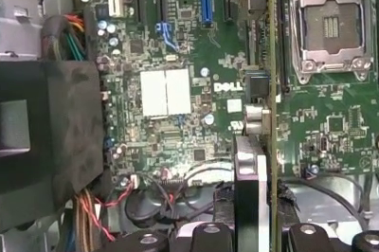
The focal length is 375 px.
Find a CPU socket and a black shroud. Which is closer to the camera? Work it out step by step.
CPU socket: pixel (331, 30), depth: about 35.0 cm
Black shroud: pixel (18, 130), depth: about 21.9 cm
Compare the depths: 21.9 < 35.0
Closer to the camera: black shroud
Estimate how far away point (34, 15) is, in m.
0.271
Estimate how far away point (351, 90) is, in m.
0.357
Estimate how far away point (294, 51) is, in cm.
35.1
